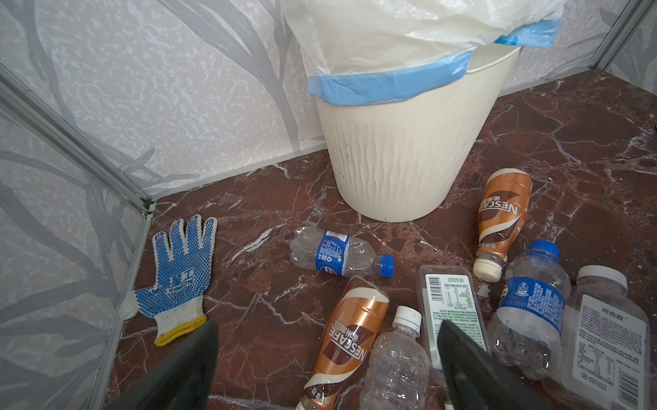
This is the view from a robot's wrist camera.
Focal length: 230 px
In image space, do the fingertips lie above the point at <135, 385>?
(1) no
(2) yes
2
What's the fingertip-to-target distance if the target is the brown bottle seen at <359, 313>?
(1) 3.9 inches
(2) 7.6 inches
2
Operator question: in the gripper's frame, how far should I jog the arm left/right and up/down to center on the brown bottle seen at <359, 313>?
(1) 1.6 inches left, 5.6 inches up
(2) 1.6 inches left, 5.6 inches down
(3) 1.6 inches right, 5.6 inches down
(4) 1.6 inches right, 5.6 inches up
3
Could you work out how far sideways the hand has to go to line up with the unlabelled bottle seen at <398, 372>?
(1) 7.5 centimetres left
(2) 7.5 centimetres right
2
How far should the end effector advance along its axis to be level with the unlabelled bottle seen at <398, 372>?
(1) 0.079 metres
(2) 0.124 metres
1
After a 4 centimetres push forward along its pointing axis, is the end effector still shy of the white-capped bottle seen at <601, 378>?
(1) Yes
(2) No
1
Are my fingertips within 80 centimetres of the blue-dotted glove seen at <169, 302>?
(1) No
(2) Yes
2
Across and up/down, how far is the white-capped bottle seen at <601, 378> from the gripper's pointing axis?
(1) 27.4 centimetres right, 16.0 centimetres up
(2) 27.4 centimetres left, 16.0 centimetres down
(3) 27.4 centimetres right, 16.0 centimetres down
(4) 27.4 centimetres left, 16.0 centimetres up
3
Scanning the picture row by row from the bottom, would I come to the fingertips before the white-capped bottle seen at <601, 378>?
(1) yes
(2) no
2
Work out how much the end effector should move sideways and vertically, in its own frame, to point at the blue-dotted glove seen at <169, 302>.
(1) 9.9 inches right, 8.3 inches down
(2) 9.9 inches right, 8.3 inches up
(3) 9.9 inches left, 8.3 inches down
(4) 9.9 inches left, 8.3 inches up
3
